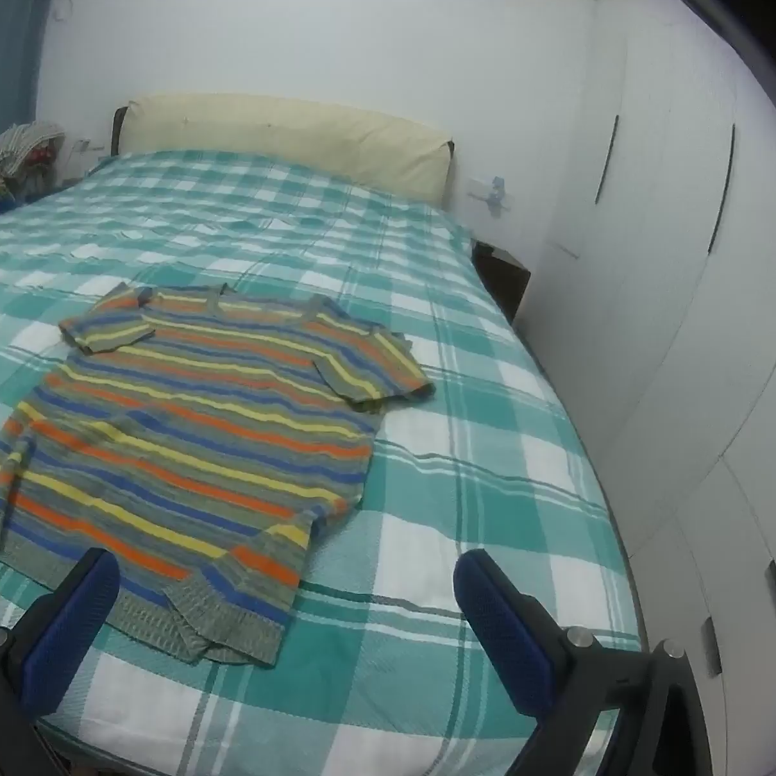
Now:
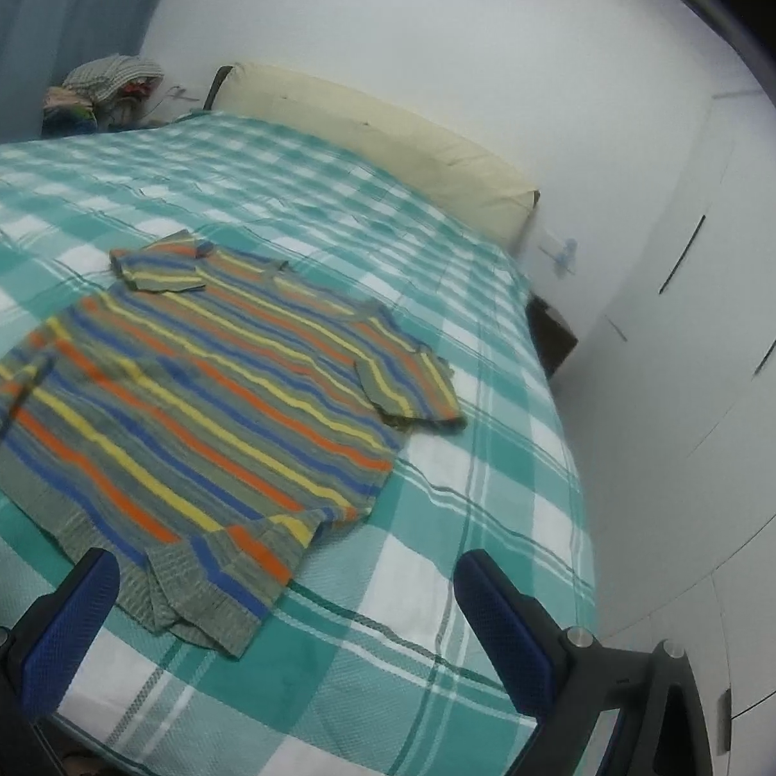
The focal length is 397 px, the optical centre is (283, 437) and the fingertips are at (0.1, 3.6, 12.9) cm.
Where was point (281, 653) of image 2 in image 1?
[311, 650]
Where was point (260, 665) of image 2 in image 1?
[295, 666]
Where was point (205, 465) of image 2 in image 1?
[197, 499]
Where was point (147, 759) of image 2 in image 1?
out of view
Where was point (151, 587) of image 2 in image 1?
[176, 622]
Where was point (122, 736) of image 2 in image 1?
[190, 764]
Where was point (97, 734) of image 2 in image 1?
[167, 769]
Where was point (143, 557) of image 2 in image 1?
[163, 597]
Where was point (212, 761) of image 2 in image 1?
[278, 766]
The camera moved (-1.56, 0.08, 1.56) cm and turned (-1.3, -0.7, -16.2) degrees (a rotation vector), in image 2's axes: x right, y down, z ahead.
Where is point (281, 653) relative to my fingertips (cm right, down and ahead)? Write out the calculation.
Same point in image 1: (311, 650)
Lens distortion: too large to triangulate
Estimated depth ≈ 21.2 cm
Right of the camera ≈ -0.1 cm
Down from the camera ≈ 12.8 cm
From the fingertips = (right, down, depth) − fingertips = (-0.1, 12.8, 21.2) − (0.1, 3.6, 12.9) = (-0.2, 9.2, 8.3) cm
Would the fingertips close on that exact spot? no
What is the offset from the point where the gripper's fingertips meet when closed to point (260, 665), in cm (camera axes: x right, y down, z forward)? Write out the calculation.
Same point in image 1: (295, 666)
Lens distortion: too large to triangulate
Estimated depth ≈ 20.4 cm
Right of the camera ≈ -1.3 cm
Down from the camera ≈ 13.3 cm
From the fingertips = (right, down, depth) − fingertips = (-1.3, 13.3, 20.4) − (0.1, 3.6, 12.9) = (-1.4, 9.7, 7.5) cm
Would the fingertips close on that exact spot? no
